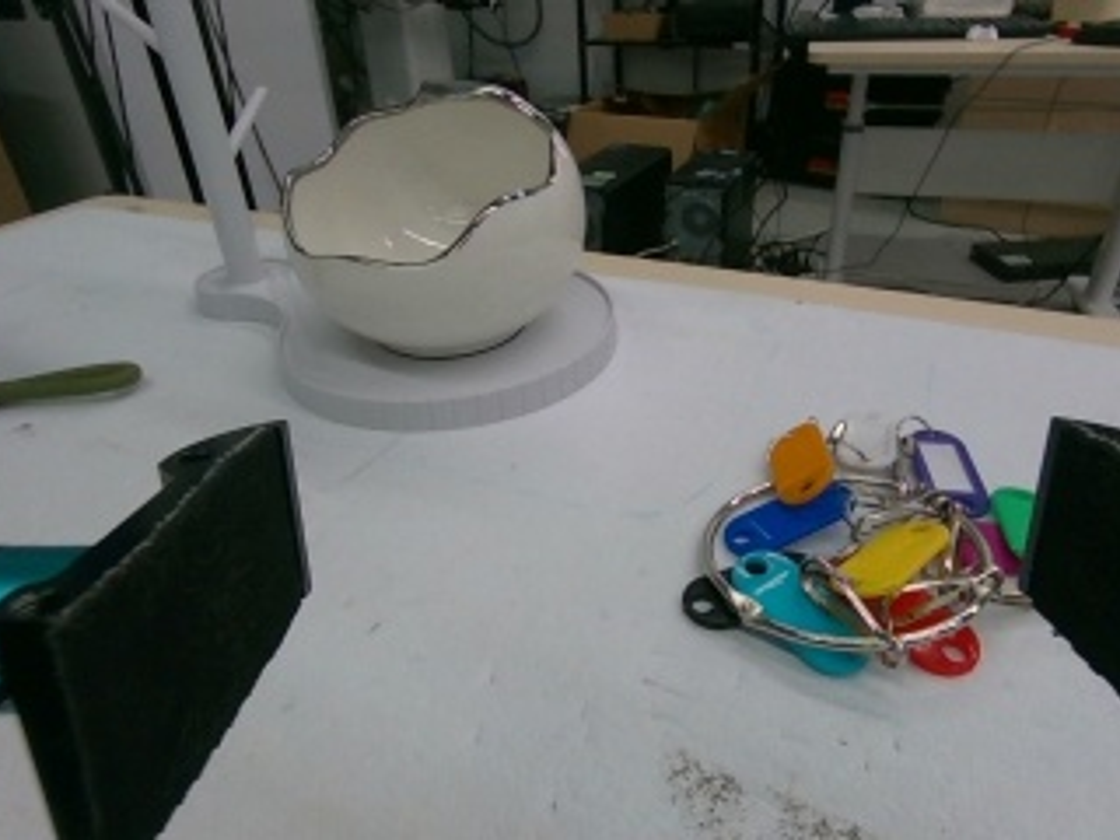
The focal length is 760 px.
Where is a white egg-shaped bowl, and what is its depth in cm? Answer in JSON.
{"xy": [435, 211], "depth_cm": 38.8}
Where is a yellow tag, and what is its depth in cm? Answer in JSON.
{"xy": [897, 551], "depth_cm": 22.7}
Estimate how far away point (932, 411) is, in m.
0.32
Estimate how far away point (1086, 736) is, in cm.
19.2
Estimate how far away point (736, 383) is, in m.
0.34
